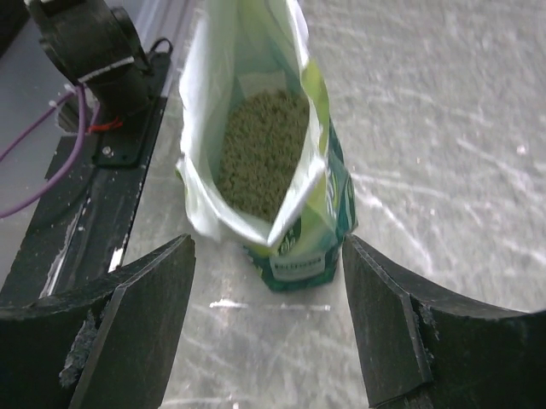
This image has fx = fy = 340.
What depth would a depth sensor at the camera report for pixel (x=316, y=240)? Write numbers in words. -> nineteen centimetres
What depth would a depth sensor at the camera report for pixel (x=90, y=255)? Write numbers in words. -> thirty-five centimetres
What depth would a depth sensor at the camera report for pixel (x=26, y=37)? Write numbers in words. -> fifty-four centimetres
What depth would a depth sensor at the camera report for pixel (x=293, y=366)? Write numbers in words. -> twenty-nine centimetres
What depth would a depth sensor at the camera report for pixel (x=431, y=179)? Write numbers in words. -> thirty-seven centimetres
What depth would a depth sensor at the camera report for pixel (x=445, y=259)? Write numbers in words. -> thirty-two centimetres
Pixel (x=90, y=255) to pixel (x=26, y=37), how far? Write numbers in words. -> forty-three centimetres
